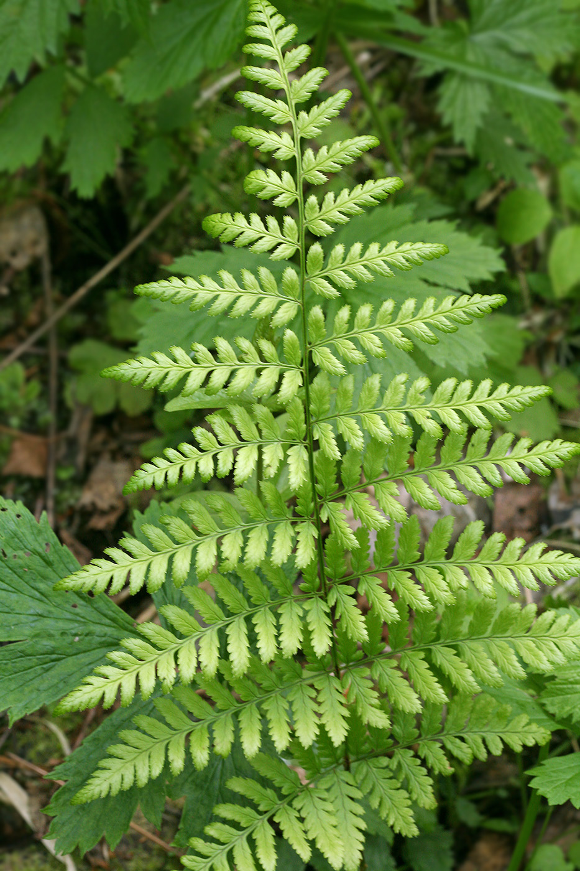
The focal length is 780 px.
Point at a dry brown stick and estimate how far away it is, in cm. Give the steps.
Pixel: (51, 389)
Edges: (46, 245), (51, 524)
Span in pixels = √((51 - 46)² + (524 - 245)²) = 279 px
True span ≈ 16.7 cm
Depth = focal length · true span / span in pixels = 780 · 16.7 / 279 = 46.7 cm
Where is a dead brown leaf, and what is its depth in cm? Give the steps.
Pixel: (105, 493)
Edges: (95, 529), (115, 460)
Span in pixels = √((115 - 95)² + (529 - 460)²) = 72 px
True span ≈ 3.8 cm
Depth = focal length · true span / span in pixels = 780 · 3.8 / 72 = 41.2 cm
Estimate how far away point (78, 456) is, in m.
0.439
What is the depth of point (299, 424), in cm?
21.7
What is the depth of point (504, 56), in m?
0.438
